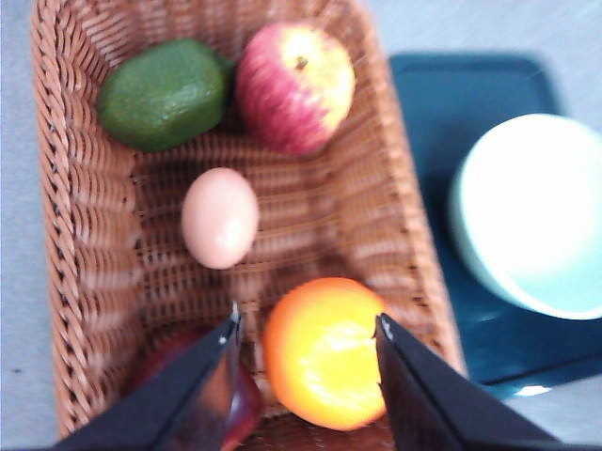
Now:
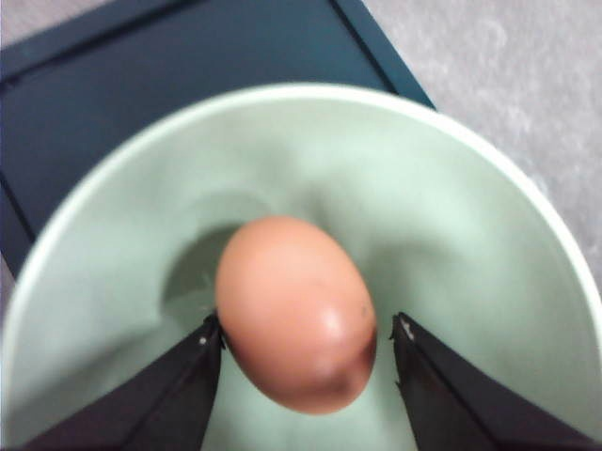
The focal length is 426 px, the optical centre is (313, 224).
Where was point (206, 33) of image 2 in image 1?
[493, 83]
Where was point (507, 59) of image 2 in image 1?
out of view
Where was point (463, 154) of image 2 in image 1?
out of view
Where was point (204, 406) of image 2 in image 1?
on the gripper
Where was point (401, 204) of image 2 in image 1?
[572, 184]
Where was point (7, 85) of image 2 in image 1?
[410, 69]
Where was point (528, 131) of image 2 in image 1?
out of view
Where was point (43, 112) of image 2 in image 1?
[422, 87]
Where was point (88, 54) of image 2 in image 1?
[445, 70]
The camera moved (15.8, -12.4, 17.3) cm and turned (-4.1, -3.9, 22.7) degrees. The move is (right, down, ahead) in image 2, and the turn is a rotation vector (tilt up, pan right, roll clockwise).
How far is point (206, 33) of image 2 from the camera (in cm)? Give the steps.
Match in image 1: (493, 83)
Lens distortion: small
Without the rotation = (493, 83) rotated by (4.1, 3.9, -22.7) degrees = (454, -24)
Disparity in x = 454 - 206 = 248 px
Pixels from centre = 454 - 313 = 141 px
Depth = (focal length * move right - pixels from centre * move ahead) / disparity = (426 * 15.8 - 141 * 17.3) / 248 = (6730.8 - 2439.3) / 248 = 4291.5 / 248 = 17.3 cm
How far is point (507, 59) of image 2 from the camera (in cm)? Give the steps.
Match in image 1: out of view, so can't triangulate
Depth by eye ~ 18.7 cm
